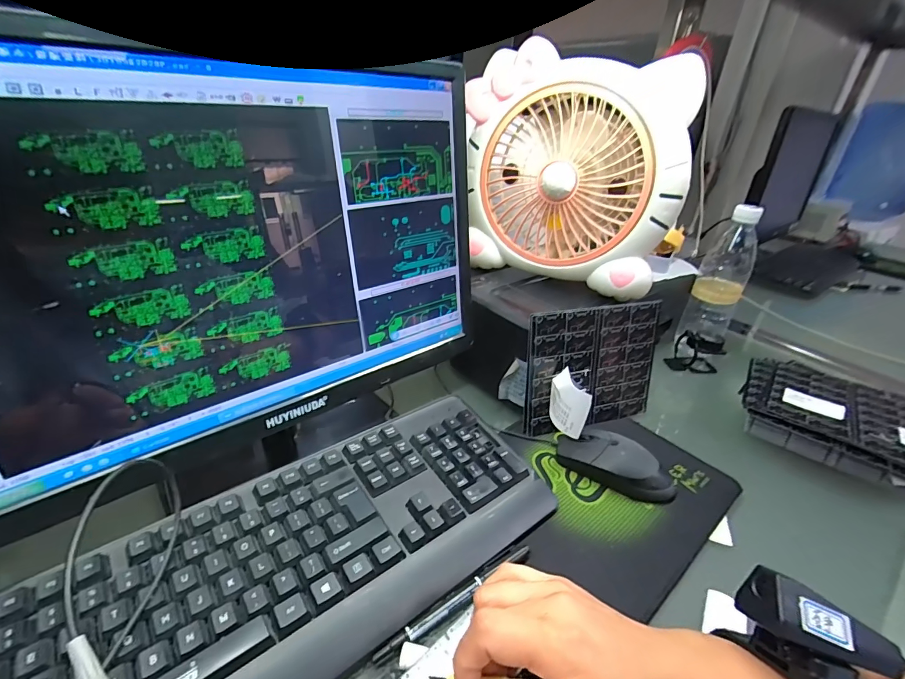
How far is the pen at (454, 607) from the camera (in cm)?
31.2
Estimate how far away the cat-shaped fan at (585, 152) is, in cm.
49.9
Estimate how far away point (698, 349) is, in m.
0.619
